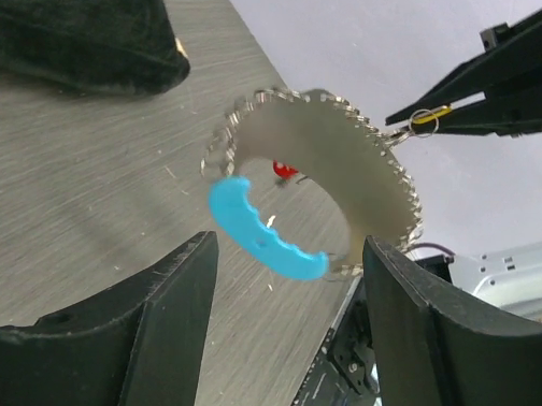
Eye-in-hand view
The point at [302, 235] from the point at [87, 251], distance, in inches? No need to be exact. Answer in a sentence. -> I get 12in.
Camera-to-point at [483, 113] range, in inches? No need to be exact. Answer in a sentence. -> The depth is 10in.
What distance separates the point at [350, 337] from the camera, in inches? No need to be exact. Tell me briefly. -> Looks like 21in.
Let me know the depth of the point at [302, 235]. I need it in inches. No need to be exact. Answer in a sentence. -> It's about 23in away.
The point at [150, 40] is further than the point at [32, 375] by how much, in inches? No need to be exact. Answer in a sentence. -> The point at [150, 40] is farther by 13in.
